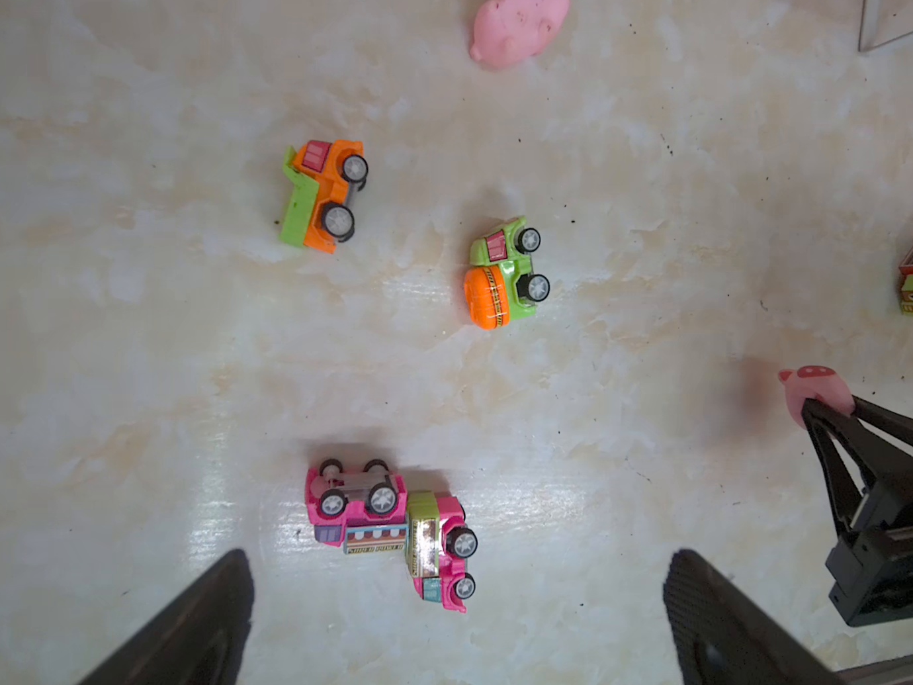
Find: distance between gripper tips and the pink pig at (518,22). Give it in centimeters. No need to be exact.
22cm.

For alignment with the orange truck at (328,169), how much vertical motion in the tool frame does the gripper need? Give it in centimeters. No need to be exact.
6cm up.

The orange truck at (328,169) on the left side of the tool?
Yes.

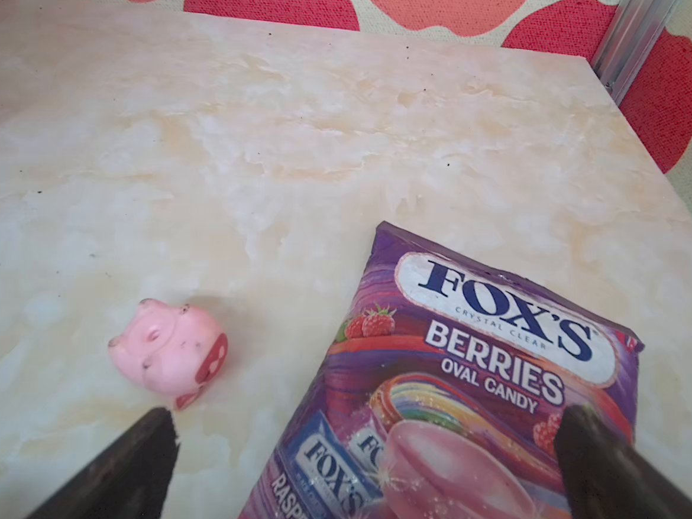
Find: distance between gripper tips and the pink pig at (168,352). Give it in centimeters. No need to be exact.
9cm.

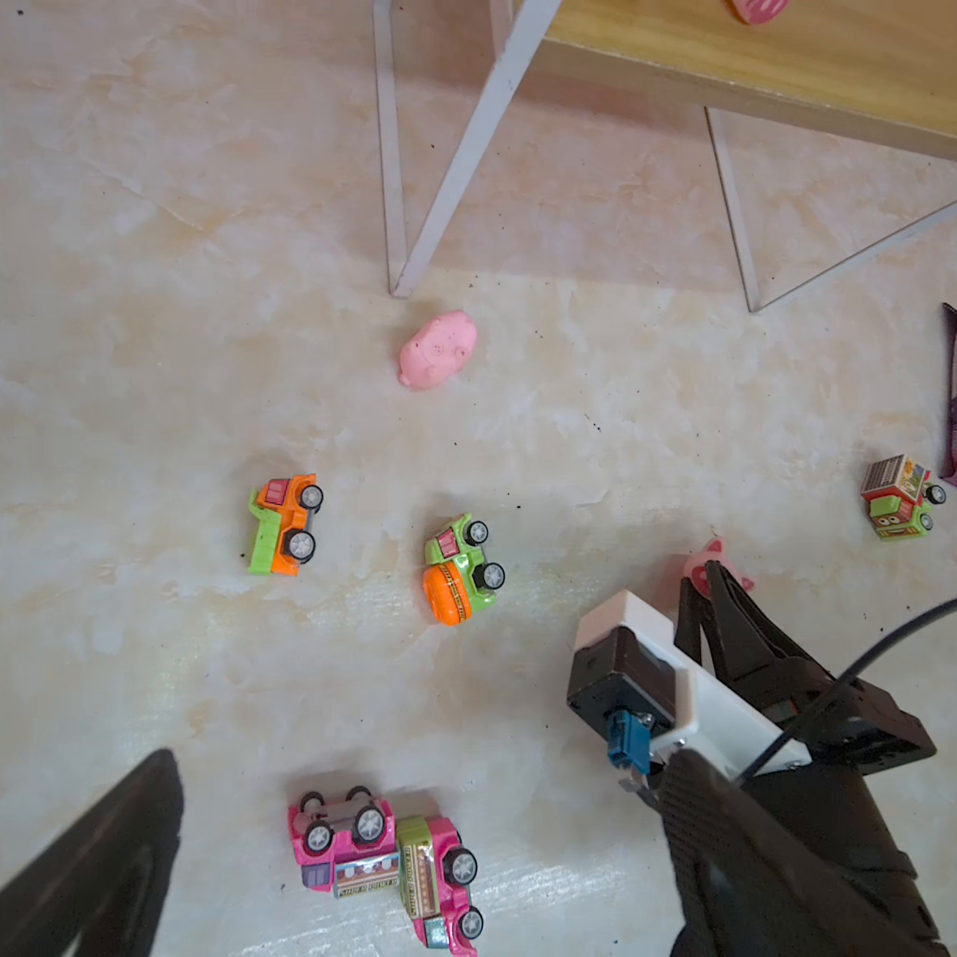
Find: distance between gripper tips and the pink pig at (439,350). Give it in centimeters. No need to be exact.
23cm.

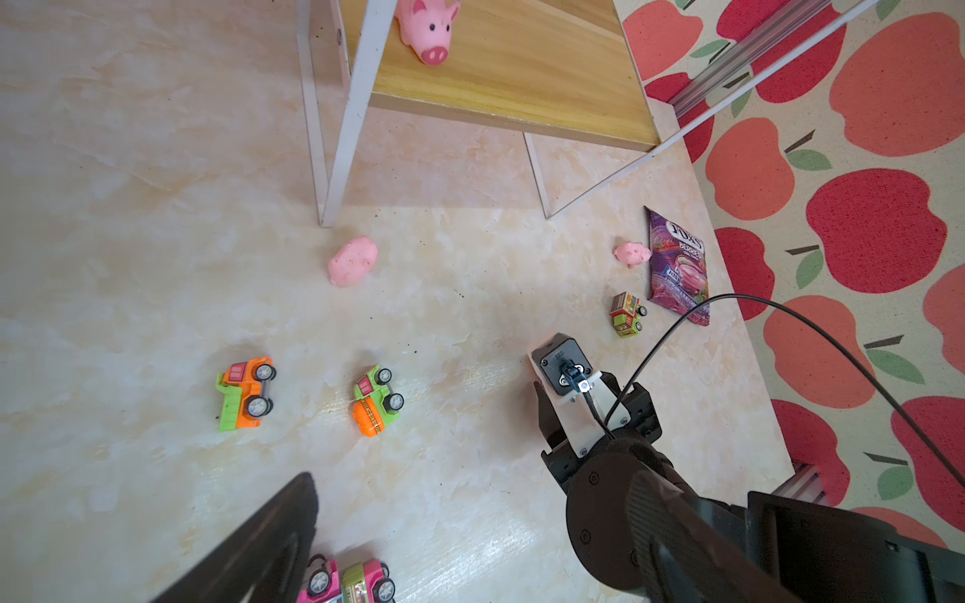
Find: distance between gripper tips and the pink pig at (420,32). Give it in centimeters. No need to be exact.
22cm.

